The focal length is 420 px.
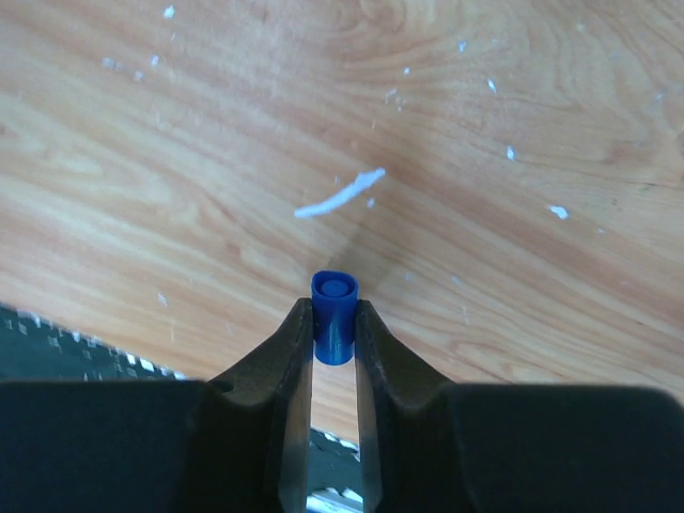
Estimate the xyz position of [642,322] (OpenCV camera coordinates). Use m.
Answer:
(0.111, 0.025, 0.150)

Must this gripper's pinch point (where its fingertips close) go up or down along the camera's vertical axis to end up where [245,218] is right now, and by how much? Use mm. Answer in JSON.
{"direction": "up", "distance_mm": 32}

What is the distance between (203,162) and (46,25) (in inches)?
2.33

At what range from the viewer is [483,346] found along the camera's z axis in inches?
6.38

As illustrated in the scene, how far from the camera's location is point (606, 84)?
4.55 inches

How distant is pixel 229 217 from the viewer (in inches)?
5.80

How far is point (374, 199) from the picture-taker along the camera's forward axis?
139 mm

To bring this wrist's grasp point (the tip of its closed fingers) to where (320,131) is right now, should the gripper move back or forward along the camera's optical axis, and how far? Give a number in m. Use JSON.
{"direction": "back", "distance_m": 0.019}

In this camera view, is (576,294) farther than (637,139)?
Yes

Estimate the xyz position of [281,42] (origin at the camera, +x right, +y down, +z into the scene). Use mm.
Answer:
(-17, -61, 119)

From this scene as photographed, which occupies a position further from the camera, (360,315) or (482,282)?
(482,282)

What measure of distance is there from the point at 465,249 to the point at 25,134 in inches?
6.14

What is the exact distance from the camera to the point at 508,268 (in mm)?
146

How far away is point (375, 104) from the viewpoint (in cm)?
12.5

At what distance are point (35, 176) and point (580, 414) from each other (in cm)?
17.7

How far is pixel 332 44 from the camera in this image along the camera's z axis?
11.8 cm

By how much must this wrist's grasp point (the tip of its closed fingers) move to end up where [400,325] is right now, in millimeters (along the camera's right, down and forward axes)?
(30, 8, 12)

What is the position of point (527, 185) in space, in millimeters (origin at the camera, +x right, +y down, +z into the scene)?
(60, -22, 131)

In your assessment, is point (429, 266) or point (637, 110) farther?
point (429, 266)

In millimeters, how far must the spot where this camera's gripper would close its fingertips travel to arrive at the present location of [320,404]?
61

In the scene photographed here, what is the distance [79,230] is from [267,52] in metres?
0.099

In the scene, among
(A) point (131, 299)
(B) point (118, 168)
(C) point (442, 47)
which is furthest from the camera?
(A) point (131, 299)

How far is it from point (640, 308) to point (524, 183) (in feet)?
0.219

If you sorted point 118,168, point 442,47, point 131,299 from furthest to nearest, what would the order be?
point 131,299
point 118,168
point 442,47

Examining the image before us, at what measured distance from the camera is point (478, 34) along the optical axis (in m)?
0.113

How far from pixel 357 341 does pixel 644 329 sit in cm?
11.5

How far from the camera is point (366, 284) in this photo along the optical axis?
154 mm
